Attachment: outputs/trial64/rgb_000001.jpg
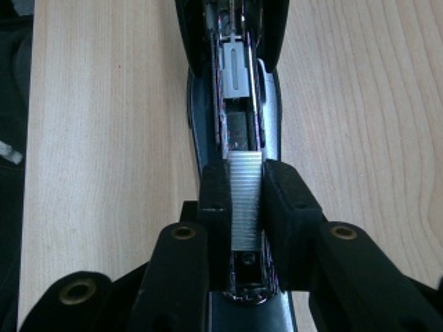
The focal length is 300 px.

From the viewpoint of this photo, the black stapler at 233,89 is 5.4 inches away.
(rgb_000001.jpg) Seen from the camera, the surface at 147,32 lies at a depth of 7.7 inches.
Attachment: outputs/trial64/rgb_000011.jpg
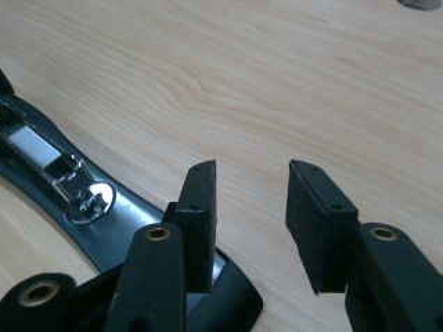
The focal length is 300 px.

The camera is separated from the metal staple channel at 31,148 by 6.5 inches.
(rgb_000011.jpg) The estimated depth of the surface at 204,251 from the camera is 3.0 inches.
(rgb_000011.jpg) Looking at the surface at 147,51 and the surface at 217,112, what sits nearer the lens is the surface at 217,112.
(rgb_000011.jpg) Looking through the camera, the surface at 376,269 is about 2.3 inches away.
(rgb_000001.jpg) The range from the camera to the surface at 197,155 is 6.4 inches.
